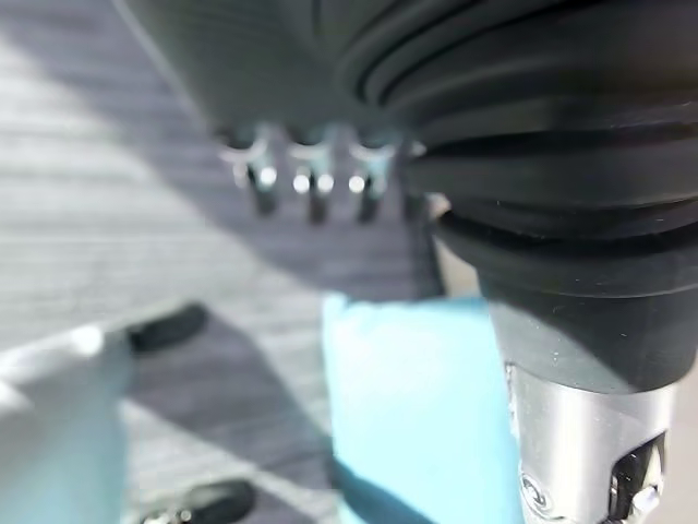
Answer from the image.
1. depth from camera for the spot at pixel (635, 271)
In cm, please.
7.2 centimetres
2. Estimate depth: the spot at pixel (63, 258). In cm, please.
48.8 centimetres
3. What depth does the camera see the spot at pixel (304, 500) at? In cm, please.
54.4 centimetres
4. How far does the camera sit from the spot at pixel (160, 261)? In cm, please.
53.4 centimetres
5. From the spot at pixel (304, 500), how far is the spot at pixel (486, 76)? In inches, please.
24.7 inches
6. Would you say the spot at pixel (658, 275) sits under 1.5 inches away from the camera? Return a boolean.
false
